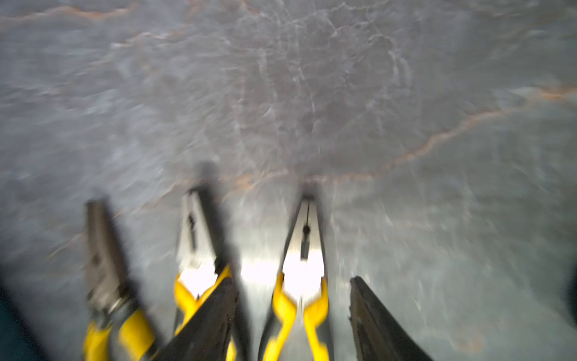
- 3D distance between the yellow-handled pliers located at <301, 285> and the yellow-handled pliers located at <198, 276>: 0.062 metres
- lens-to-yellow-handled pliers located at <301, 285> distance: 0.118 metres
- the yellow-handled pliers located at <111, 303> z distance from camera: 0.140 metres
